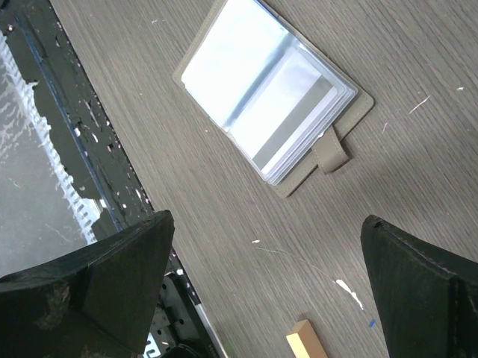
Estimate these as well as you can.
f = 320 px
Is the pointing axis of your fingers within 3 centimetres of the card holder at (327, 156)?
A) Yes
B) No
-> B
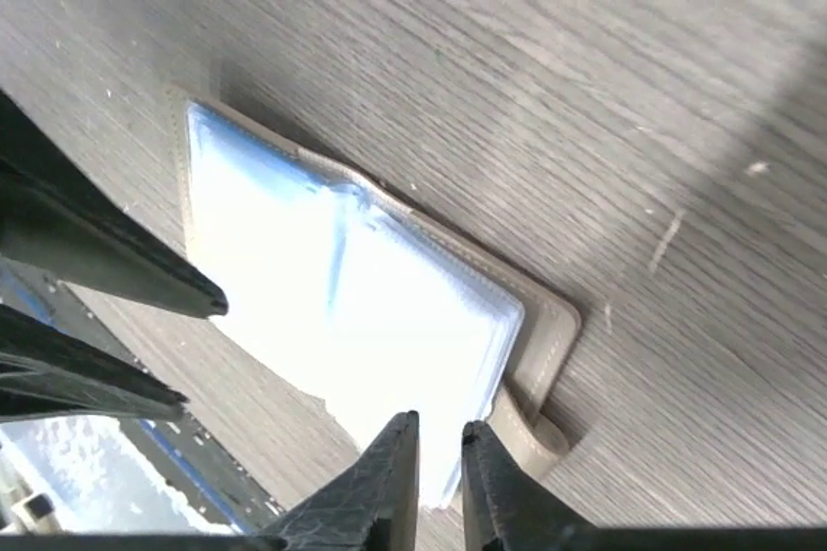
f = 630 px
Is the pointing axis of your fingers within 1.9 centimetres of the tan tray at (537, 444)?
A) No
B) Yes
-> A
